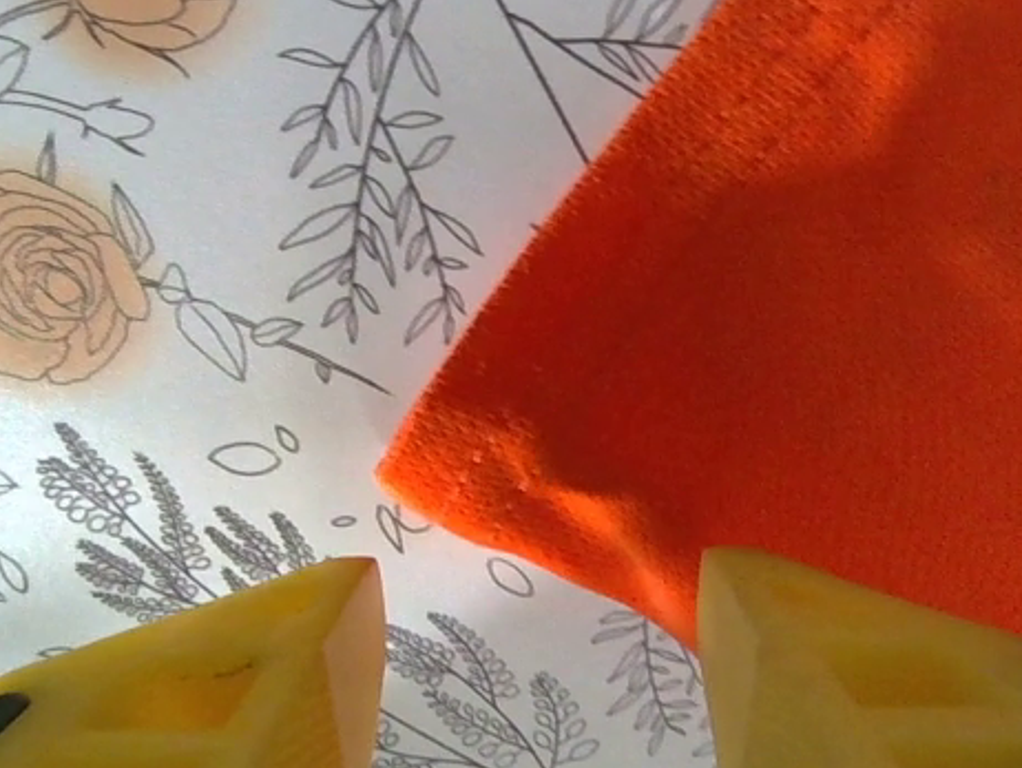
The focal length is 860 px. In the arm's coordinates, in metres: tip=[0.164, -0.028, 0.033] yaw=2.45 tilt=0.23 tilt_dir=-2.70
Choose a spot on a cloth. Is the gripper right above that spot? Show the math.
Cloth: at (868, 313)
Going straight down, the gripper lands at: (528, 520)
Gap right in the image ≈ 0.044 m
Gap up in the image ≈ 0.025 m
Image right, in the arm's axes = (cos(yaw), sin(yaw)) = (cos(2.45), sin(2.45)) = (-0.770, 0.638)
Image up, in the arm's axes = (-sin(yaw), cos(yaw)) = (-0.638, -0.770)
Move = gap right × image right + gap up × image up = 0.044 × (-0.770, 0.638) + 0.025 × (-0.638, -0.770) = (-0.050, 0.009) m
Target = tip + move = (0.164, -0.028) + (-0.050, 0.009) = (0.114, -0.019) m
Length of the move = √((-0.050)² + 0.009²) = 0.051 m
Lined up (within 0.02 m)? 0.051 ≥ 0.02, so no
